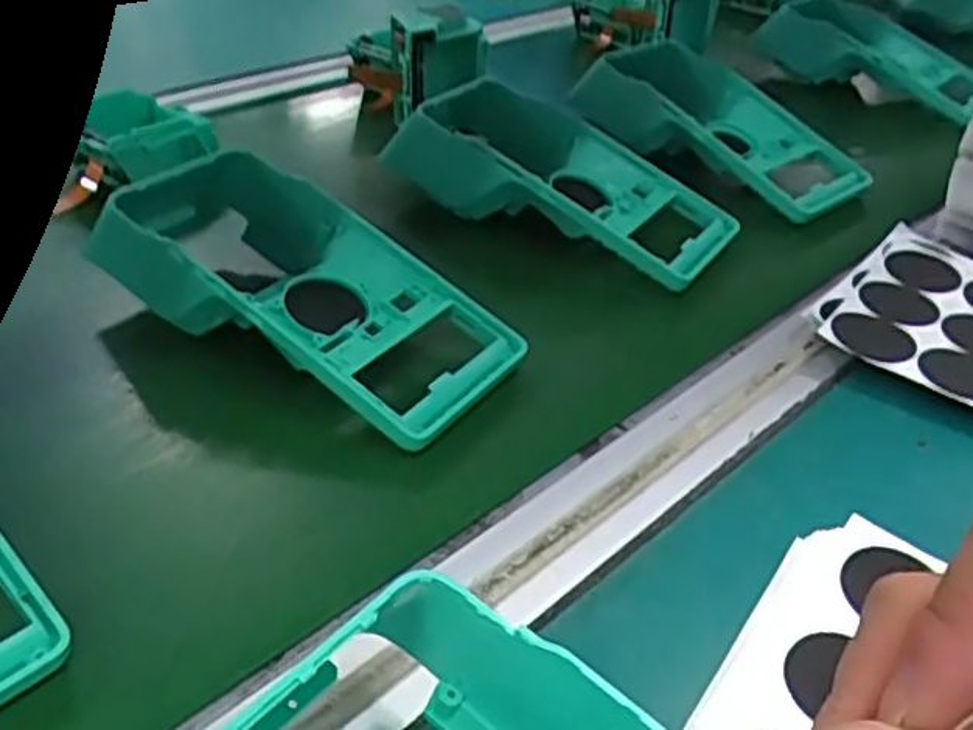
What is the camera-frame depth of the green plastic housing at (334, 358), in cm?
38.0
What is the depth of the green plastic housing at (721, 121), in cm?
55.4
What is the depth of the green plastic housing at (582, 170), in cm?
48.0
